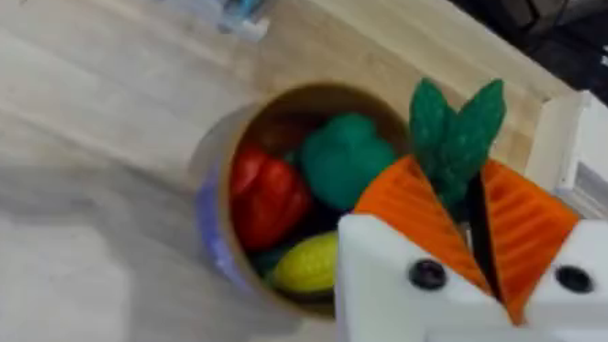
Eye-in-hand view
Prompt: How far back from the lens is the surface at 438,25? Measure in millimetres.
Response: 472 mm

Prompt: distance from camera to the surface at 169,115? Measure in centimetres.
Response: 35.2 cm

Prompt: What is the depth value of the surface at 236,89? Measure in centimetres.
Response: 37.6 cm

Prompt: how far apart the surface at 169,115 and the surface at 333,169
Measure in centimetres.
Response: 13.3 cm

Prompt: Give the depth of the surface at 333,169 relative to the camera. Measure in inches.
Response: 11.4 in

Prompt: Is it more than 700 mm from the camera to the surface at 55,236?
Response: No

